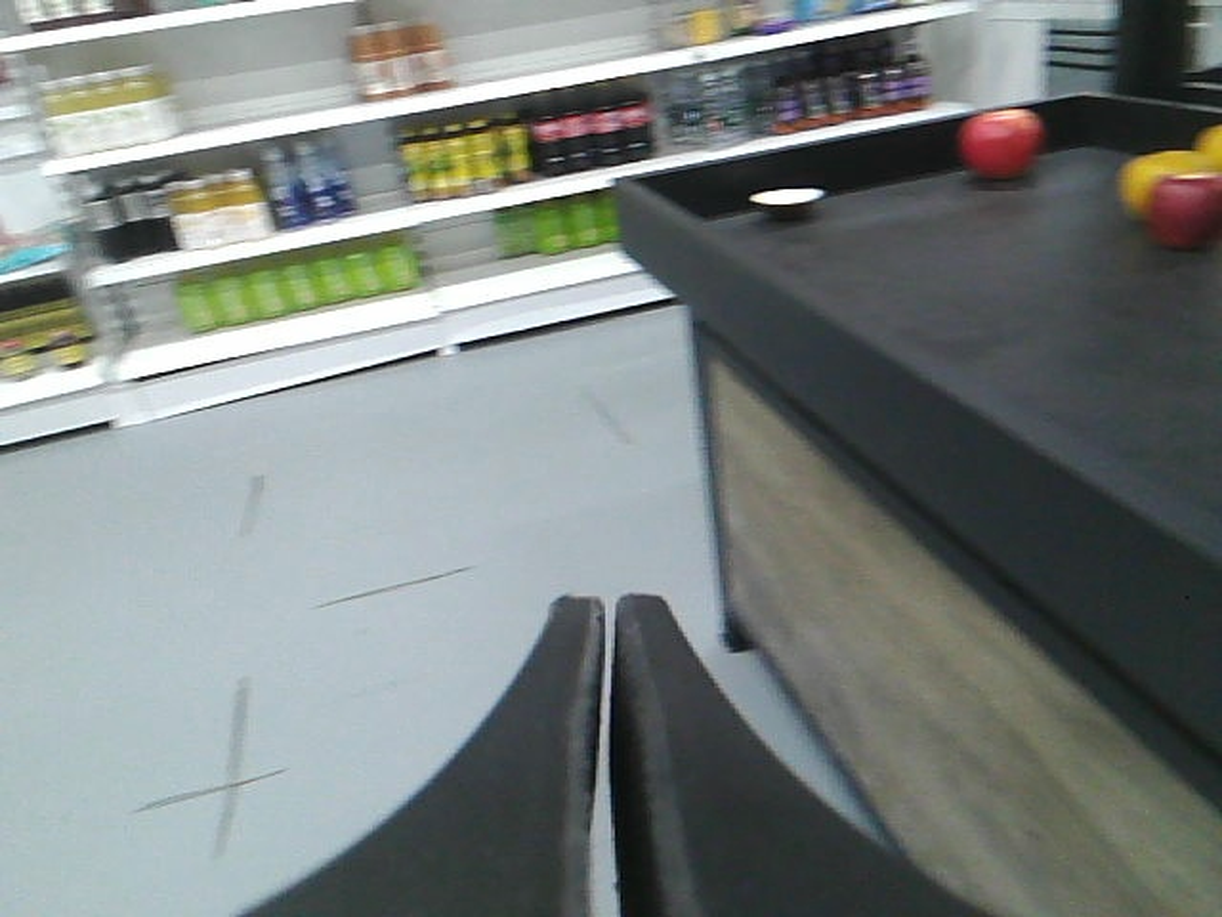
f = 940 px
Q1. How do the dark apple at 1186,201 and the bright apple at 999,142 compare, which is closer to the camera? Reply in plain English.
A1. Comparing how far the dark apple at 1186,201 and the bright apple at 999,142 are from the camera, the nearer is the dark apple.

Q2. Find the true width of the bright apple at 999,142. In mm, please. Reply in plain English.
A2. The physical width of the bright apple at 999,142 comes out to 107 millimeters.

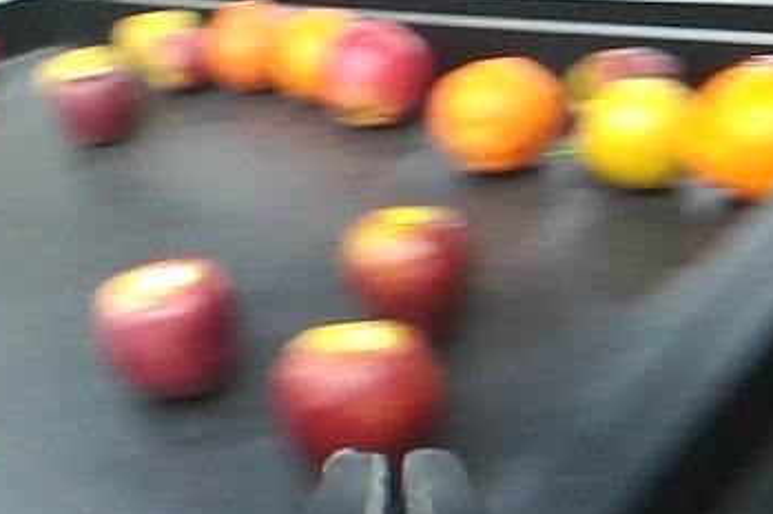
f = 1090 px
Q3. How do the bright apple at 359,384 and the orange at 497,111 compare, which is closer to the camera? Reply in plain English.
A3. Comparing how far the bright apple at 359,384 and the orange at 497,111 are from the camera, the nearer is the bright apple.

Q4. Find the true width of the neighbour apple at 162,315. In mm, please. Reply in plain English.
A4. The physical width of the neighbour apple at 162,315 comes out to 78 millimeters.

